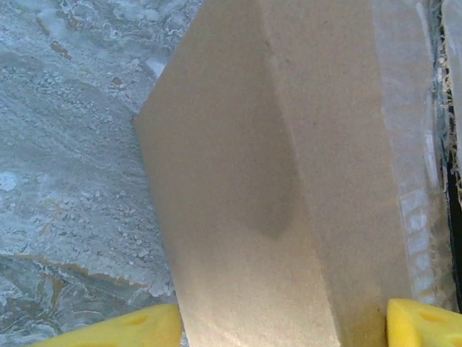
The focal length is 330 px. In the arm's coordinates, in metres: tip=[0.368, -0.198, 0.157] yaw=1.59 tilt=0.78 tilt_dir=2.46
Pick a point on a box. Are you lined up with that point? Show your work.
Box: pixel (254, 204)
Going straight down, the gripper lands at: (246, 308)
Offset right in the picture ≈ -0.006 m (measured parallel to the ground, though from here the point appears right of the landing spot)
Offset up in the picture ≈ 0.033 m
Picture right, in the arm's axes = (cos(yaw), sin(yaw)) = (cos(1.59), sin(1.59)) = (-0.019, 1.000)
Picture up, in the arm's axes = (-sin(yaw), cos(yaw)) = (-1.000, -0.019)
Move = offset right · picture right + offset up · picture up = -0.006 · (-0.019, 1.000) + 0.033 · (-1.000, -0.019) = (-0.033, -0.007) m
Target = tip + move = (0.368, -0.198) + (-0.033, -0.007) = (0.335, -0.205) m
Distance to move = √((-0.033)² + (-0.007)²) = 0.034 m
Lined up (within 0.02 m)? 0.034 ≥ 0.02, so no
